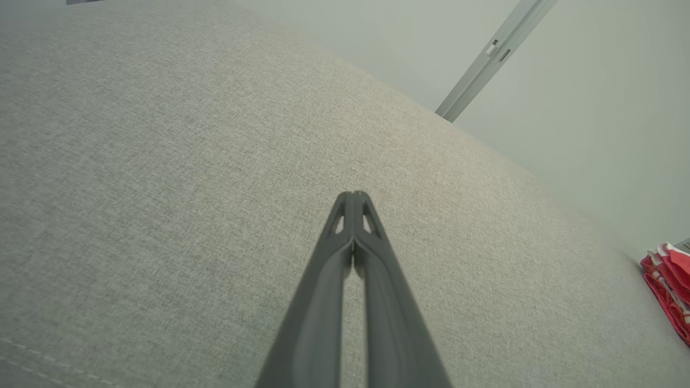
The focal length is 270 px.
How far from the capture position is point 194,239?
0.485ft

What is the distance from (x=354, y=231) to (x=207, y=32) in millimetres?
328

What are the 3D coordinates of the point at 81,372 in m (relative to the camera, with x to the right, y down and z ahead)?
(-0.110, 0.079, 0.099)

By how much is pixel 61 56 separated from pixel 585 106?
99.6cm

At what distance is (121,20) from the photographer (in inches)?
9.79

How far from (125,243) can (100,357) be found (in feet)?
0.172

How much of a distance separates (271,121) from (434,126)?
0.259m

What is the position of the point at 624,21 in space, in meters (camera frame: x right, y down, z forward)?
(0.630, -0.366, 0.546)

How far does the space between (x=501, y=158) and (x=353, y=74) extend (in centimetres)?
28.5

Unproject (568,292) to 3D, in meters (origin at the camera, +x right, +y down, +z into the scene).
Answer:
(0.229, 0.112, 0.258)

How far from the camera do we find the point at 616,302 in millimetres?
292

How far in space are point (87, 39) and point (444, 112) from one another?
765 millimetres

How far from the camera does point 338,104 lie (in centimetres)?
30.1

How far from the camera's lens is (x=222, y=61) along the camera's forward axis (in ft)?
0.864

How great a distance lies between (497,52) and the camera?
64.8cm

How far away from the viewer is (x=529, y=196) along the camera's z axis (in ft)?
1.218

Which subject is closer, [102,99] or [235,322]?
[235,322]

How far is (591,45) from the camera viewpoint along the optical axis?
593 millimetres

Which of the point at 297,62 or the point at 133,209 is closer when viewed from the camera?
the point at 133,209

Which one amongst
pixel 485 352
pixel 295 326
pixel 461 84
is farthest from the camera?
pixel 461 84

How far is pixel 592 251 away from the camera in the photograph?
13.73 inches

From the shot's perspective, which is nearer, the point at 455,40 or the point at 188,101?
the point at 188,101

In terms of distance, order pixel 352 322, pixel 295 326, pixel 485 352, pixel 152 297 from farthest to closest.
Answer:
pixel 485 352
pixel 352 322
pixel 152 297
pixel 295 326
